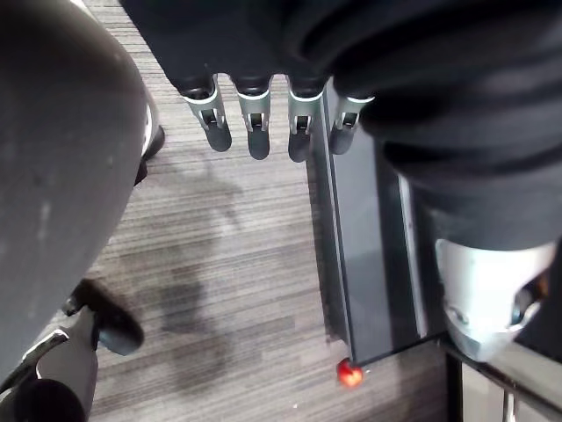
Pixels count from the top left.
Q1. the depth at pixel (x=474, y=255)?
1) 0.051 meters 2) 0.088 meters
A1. 2

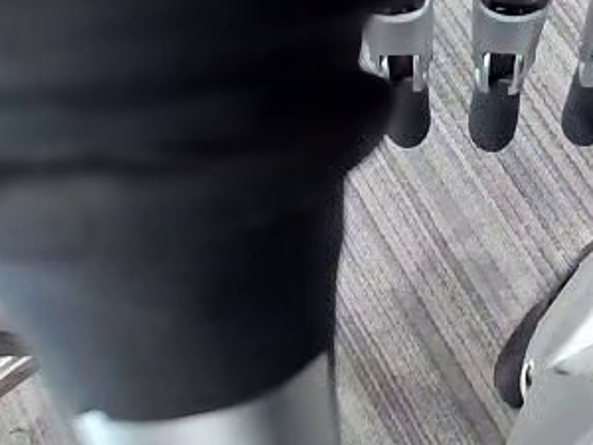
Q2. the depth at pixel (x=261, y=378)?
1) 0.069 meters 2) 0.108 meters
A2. 1

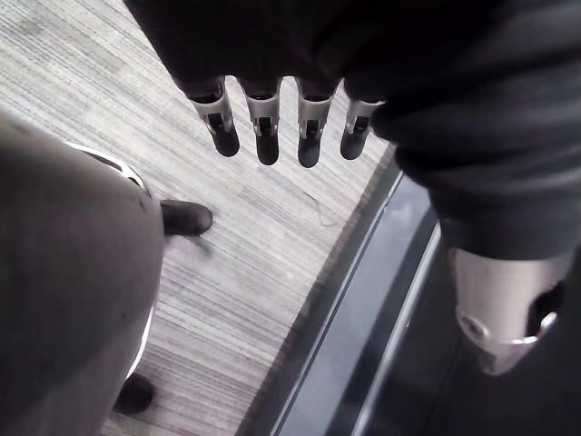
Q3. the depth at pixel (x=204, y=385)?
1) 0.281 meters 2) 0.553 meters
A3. 2

